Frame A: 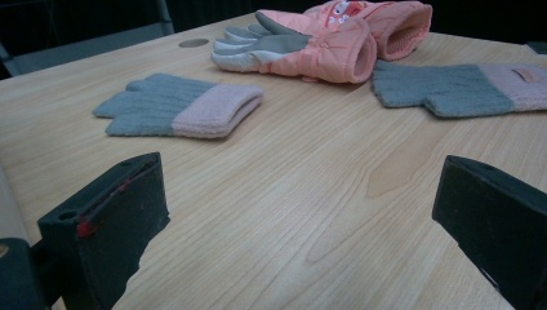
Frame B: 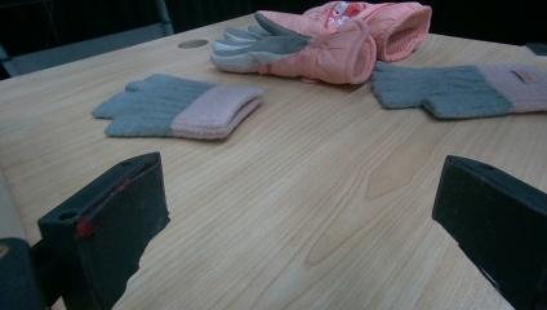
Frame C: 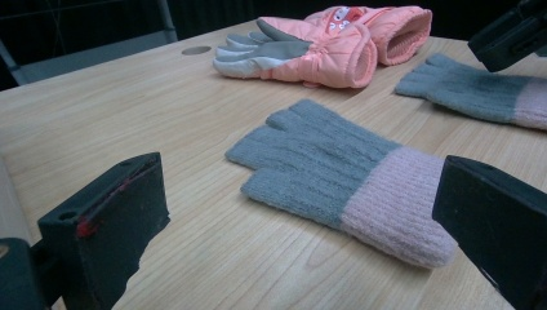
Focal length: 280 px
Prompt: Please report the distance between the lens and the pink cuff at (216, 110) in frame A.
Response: Close to 23.8 centimetres.

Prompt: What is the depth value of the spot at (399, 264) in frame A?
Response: Looks like 13.7 centimetres.

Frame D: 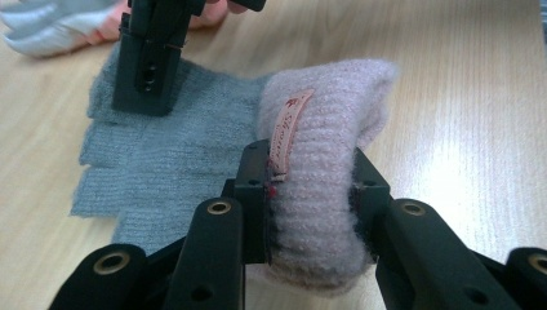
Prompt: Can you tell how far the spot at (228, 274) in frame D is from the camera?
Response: That's 5.2 centimetres.

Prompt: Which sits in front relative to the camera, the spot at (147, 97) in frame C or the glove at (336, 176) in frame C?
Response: The closer one is the glove at (336, 176) in frame C.

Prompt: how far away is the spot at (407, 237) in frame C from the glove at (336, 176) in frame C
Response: That's roughly 5.6 centimetres.

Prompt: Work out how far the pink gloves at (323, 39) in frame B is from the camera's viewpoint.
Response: Somewhere near 29.5 centimetres.

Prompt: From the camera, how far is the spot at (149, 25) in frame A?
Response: 159.0 centimetres or so.

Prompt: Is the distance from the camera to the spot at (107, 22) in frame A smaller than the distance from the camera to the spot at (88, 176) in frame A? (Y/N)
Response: N.

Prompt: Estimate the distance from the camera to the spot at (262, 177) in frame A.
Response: 19.3 centimetres, roughly.

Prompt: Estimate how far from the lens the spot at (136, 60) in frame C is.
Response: 45.3 centimetres or so.

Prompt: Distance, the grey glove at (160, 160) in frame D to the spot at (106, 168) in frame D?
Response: approx 3.4 centimetres

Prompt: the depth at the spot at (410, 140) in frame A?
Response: Around 21.7 centimetres.

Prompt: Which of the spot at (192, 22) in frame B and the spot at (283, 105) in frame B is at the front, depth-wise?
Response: The nearer one is the spot at (283, 105) in frame B.

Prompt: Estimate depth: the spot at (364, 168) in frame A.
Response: Around 19.4 centimetres.

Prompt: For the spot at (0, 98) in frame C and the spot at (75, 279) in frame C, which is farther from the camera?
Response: The spot at (0, 98) in frame C is farther.

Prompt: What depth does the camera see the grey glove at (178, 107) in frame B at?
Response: Approximately 25.9 centimetres.

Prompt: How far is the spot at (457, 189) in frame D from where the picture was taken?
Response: 13.7 centimetres from the camera.

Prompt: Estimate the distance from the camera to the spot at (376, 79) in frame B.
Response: Looks like 29.5 centimetres.

